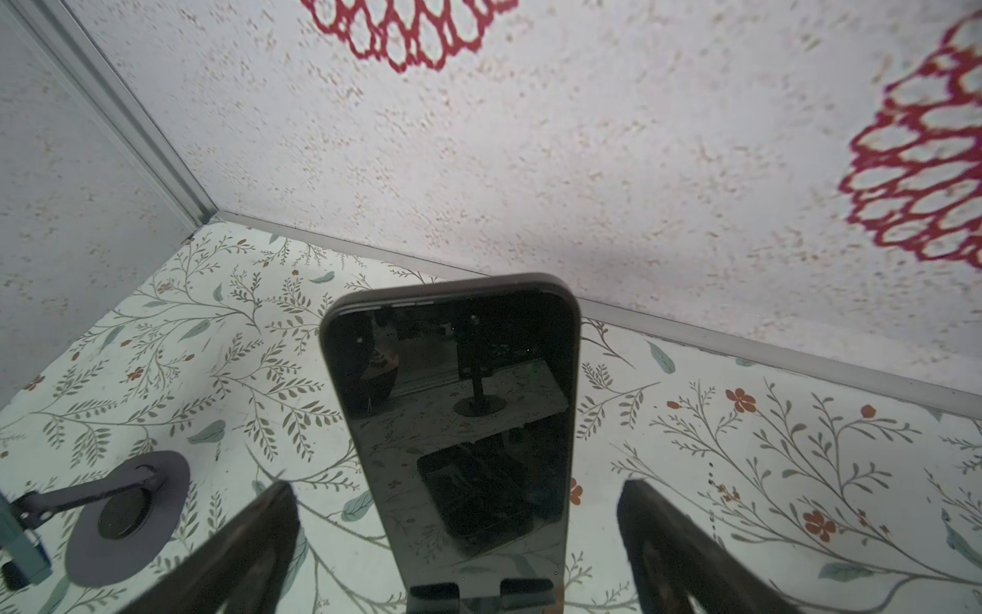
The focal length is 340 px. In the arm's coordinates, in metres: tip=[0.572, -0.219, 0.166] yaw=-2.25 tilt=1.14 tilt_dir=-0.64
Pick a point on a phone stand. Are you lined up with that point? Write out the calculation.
Phone stand: pixel (477, 593)
Where the gripper would land, going straight down: (470, 528)
Offset right in the image ≈ 0.000 m
Offset up in the image ≈ -0.017 m
Image right, in the arm's axes = (cos(yaw), sin(yaw)) = (cos(-2.25), sin(-2.25)) = (-0.628, -0.778)
Image up, in the arm's axes = (-sin(yaw), cos(yaw)) = (0.778, -0.628)
Move = offset right × image right + offset up × image up = 0.000 × (-0.628, -0.778) + (-0.017) × (0.778, -0.628) = (-0.013, 0.011) m
Target = tip + move = (0.572, -0.219) + (-0.013, 0.011) = (0.559, -0.208) m
Distance to move = √((-0.013)² + 0.011²) = 0.017 m
Lined up (within 0.02 m)? 0.017 < 0.02, so yes
